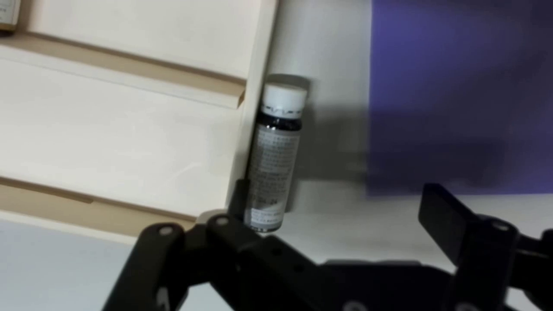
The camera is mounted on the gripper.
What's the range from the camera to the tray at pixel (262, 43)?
140 mm.

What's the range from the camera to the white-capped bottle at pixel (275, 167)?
160 mm.

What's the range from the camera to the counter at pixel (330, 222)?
192 mm.

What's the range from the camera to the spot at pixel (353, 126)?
172 mm.

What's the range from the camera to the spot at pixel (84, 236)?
201 mm.

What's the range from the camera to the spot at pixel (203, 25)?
158 mm.

